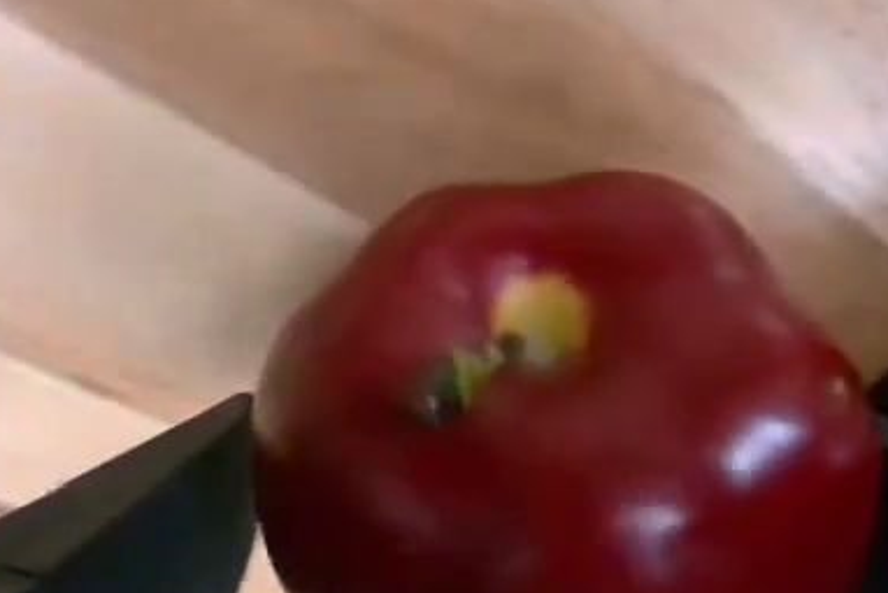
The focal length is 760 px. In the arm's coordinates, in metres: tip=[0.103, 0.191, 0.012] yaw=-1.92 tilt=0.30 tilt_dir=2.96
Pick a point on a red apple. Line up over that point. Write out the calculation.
Red apple: at (575, 433)
Spot straight below the gripper: (525, 332)
Gap right in the picture ≈ -0.003 m
Gap up in the picture ≈ 0.028 m (as if seen from straight overhead; perspective puts the point's pixel below the landing spot)
Picture right, in the arm's axes = (cos(yaw), sin(yaw)) = (cos(-1.92), sin(-1.92)) = (-0.342, -0.940)
Picture up, in the arm's axes = (-sin(yaw), cos(yaw)) = (0.940, -0.342)
Move = gap right · picture right + gap up · picture up = -0.003 · (-0.342, -0.940) + 0.028 · (0.940, -0.342) = (0.027, -0.007) m
New position = tip + move = (0.103, 0.191) + (0.027, -0.007) = (0.130, 0.184) m
Distance to move = √(0.027² + (-0.007)²) = 0.028 m
Lined up to begin with (within 0.02 m)? 0.028 ≥ 0.02, so no
